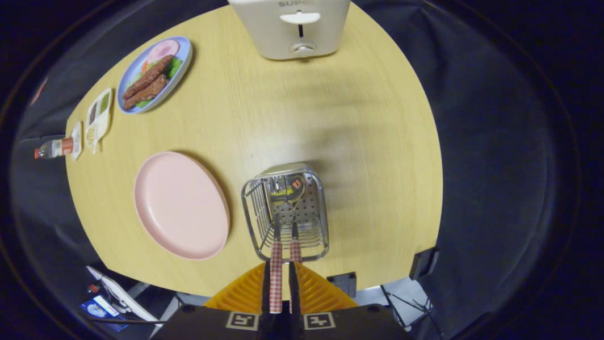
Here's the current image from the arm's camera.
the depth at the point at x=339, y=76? around 10.0 inches
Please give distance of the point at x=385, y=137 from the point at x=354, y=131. around 2.1 inches
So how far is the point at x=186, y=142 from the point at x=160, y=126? around 3.1 inches
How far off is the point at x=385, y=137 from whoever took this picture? around 10.4 inches
